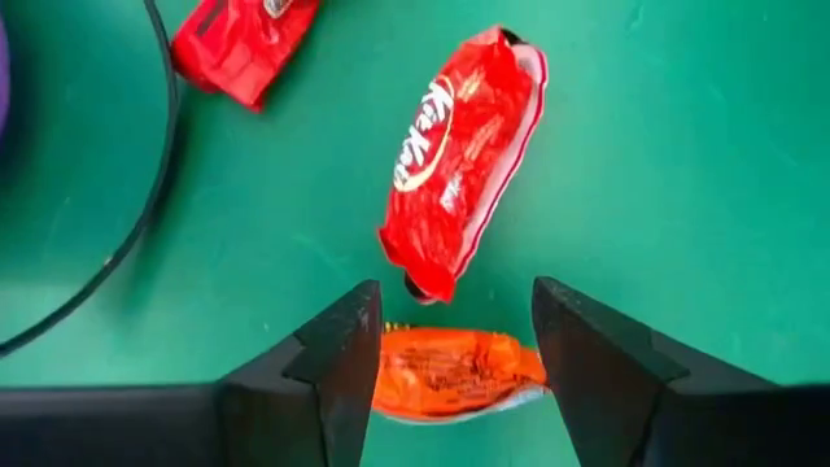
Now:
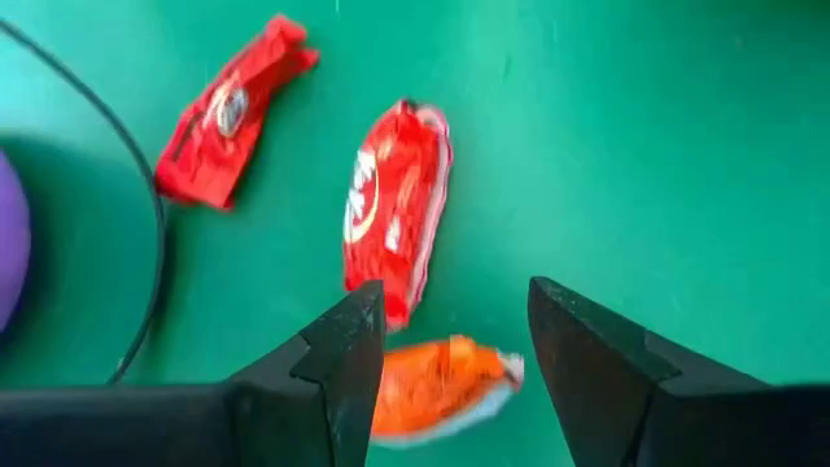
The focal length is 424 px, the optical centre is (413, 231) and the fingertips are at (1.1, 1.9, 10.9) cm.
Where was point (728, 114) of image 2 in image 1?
out of view
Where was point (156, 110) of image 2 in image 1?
out of view
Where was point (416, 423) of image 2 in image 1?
[438, 412]
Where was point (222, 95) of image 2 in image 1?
out of view
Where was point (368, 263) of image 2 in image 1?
[417, 220]
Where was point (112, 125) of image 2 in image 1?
out of view
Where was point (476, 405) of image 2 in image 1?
[503, 402]
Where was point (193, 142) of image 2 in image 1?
[228, 15]
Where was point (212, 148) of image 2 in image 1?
[250, 29]
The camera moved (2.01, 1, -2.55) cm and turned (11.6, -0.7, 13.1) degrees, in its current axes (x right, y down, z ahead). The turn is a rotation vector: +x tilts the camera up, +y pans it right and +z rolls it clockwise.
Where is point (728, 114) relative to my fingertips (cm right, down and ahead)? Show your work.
Same point in image 1: out of view, so can't triangulate
Estimated depth ≈ 15.6 cm
Right of the camera ≈ 11.8 cm
Down from the camera ≈ -4.4 cm
Offset = (right, down, depth) - fingertips = (11.8, -4.4, 15.6) - (1.1, 1.9, 10.9) = (10.7, -6.3, 4.7) cm
Between the fingers? no
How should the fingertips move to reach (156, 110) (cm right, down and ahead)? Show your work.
Same point in image 1: out of view, so can't triangulate
Estimated depth ≈ 18.9 cm
Right of the camera = (x - centre x) · depth / focal length = (156 - 413) · 18.9 / 424 = -11.5 cm
Down from the camera = (y - centre y) · depth / focal length = (110 - 231) · 18.9 / 424 = -5.4 cm
Offset = (right, down, depth) - fingertips = (-11.5, -5.4, 18.9) - (1.1, 1.9, 10.9) = (-12.6, -7.3, 8.0) cm
Between the fingers? no
